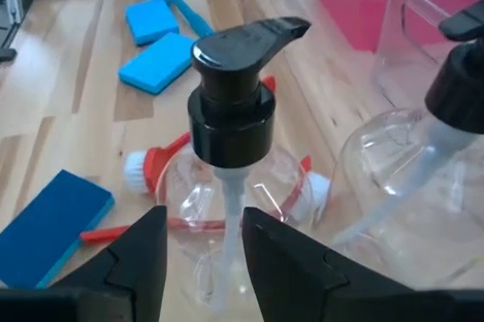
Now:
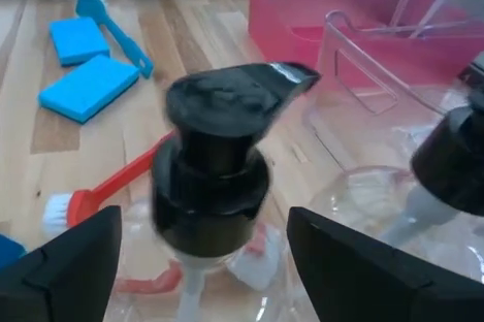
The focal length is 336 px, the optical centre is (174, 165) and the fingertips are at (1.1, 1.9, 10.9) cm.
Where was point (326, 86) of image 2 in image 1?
[396, 44]
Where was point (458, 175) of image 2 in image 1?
[462, 102]
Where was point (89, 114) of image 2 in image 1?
[161, 86]
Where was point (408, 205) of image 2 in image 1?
[428, 136]
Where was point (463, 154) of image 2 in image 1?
[465, 82]
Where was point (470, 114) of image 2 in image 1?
[472, 45]
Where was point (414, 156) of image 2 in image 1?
[428, 90]
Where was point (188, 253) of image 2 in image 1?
[220, 167]
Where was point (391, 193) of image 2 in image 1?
[415, 128]
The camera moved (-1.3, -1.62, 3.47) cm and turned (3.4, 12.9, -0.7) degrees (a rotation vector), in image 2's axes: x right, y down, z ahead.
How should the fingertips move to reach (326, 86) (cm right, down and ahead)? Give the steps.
Same point in image 1: (396, 44)
Lens distortion: small
Corrected for the turn = (396, 44) rotated by (-3.4, -12.9, 0.7) degrees = (298, 80)
Shift in x = 298 - 326 = -28 px
Pixels from centre = 298 - 174 = 124 px
Depth = (focal length × move right - pixels from centre × move ahead) / shift = (336 × (-1.3) - 124 × 3.47) / (-28) = (-436.8 - 430.28) / (-28) = -867.08 / (-28) = 31.0 cm
Right of the camera = (x - centre x) × depth / focal length = (326 - 174) × 31.0 / 336 = 14.0 cm
Down from the camera = (y - centre y) × depth / focal length = (86 - 165) × 31.0 / 336 = -7.3 cm
Offset = (right, down, depth) - fingertips = (14.0, -7.3, 31.0) - (1.1, 1.9, 10.9) = (12.9, -9.2, 20.1) cm
Is that point where the fingertips would close? no
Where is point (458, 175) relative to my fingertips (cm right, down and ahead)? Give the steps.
Same point in image 1: (462, 102)
Lens distortion: small
Corrected for the turn = (462, 102) rotated by (-3.4, -12.9, 0.7) degrees = (349, 133)
Shift in x = 349 - 458 = -109 px
Pixels from centre = 349 - 174 = 175 px
Depth = (focal length × move right - pixels from centre × move ahead) / shift = (336 × (-1.3) - 175 × 3.47) / (-109) = (-436.8 - 607.25) / (-109) = -1044.05 / (-109) = 9.6 cm
Right of the camera = (x - centre x) × depth / focal length = (458 - 174) × 9.6 / 336 = 8.1 cm
Down from the camera = (y - centre y) × depth / focal length = (175 - 165) × 9.6 / 336 = 0.3 cm
Offset = (right, down, depth) - fingertips = (8.1, 0.3, 9.6) - (1.1, 1.9, 10.9) = (7.0, -1.6, -1.3) cm
Is that point where the fingertips would close? no
